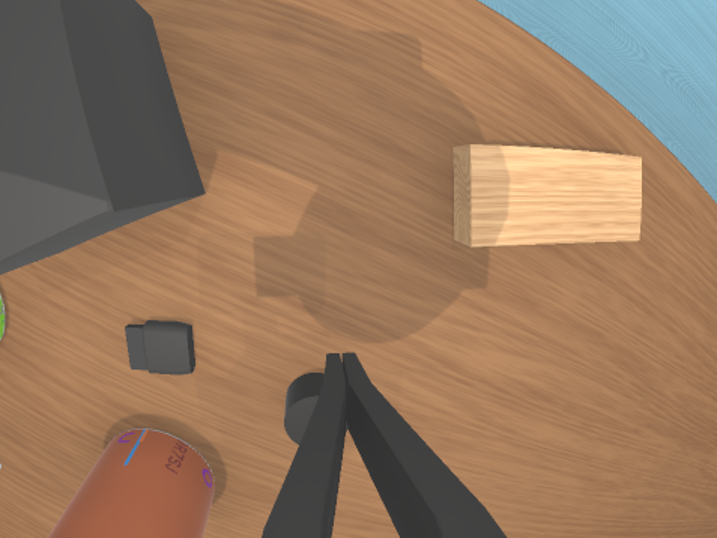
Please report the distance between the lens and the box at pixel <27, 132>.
approximately 7.0 centimetres
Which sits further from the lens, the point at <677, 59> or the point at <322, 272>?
the point at <677, 59>
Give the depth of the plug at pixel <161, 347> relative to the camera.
approximately 16.7 centimetres
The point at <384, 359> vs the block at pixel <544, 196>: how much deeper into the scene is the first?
approximately 2.9 centimetres
